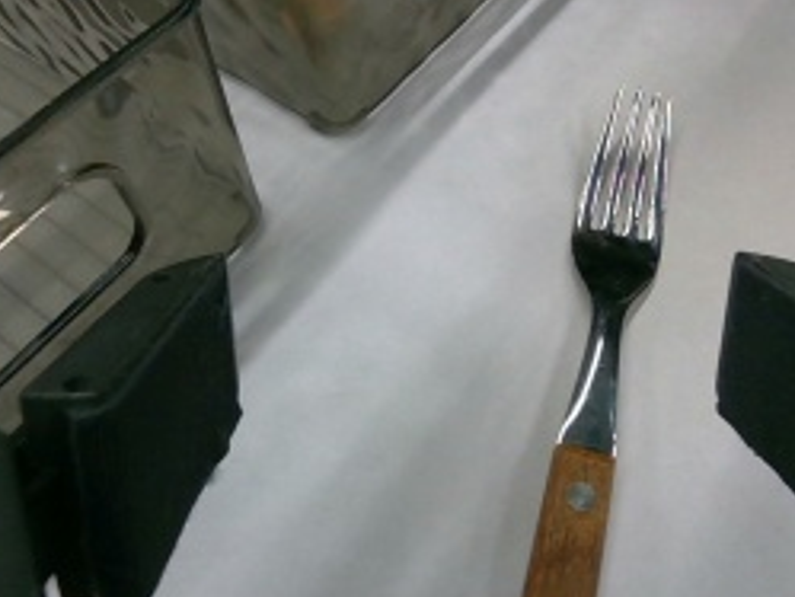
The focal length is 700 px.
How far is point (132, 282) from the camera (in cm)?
15.5
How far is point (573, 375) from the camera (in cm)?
17.2
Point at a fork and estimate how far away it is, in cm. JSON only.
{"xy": [620, 212], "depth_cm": 19.7}
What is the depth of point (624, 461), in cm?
16.0
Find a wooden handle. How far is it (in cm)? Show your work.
Pixel: (563, 560)
Edge pixels: (537, 535), (600, 545)
Size in pixels = √((600 − 537)² + (545 − 535)²) = 64 px
True size ≈ 1.3 cm
Depth = focal length × true size / size in pixels = 700 × 1.3 / 64 = 14.2 cm
